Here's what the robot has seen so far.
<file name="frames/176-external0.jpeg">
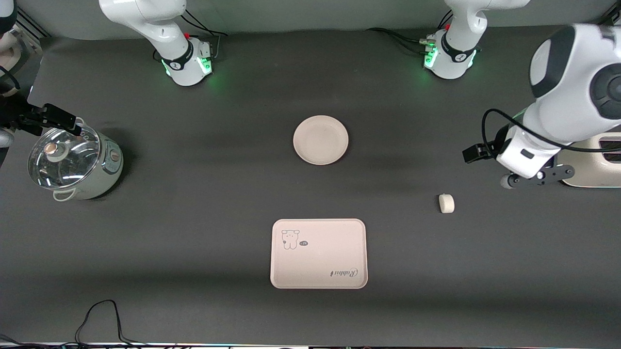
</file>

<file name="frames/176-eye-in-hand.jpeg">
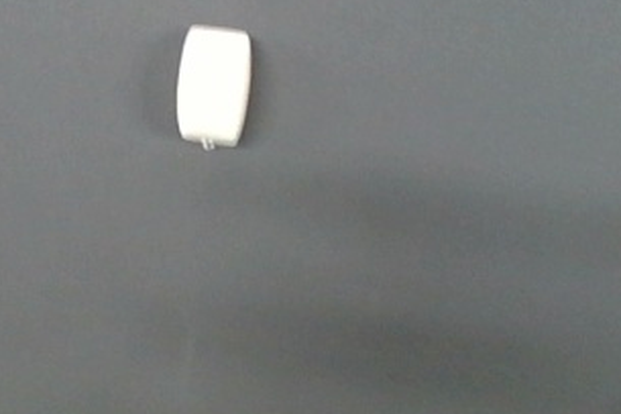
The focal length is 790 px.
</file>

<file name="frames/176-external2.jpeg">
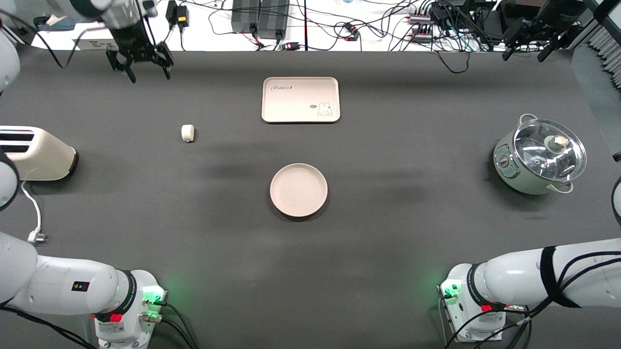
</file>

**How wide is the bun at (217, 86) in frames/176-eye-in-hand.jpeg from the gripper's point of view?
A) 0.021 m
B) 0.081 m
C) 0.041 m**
C

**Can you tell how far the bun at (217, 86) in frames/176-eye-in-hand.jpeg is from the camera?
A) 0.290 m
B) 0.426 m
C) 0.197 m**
B

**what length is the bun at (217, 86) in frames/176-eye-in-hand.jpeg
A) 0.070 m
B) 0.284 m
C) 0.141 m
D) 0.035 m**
A

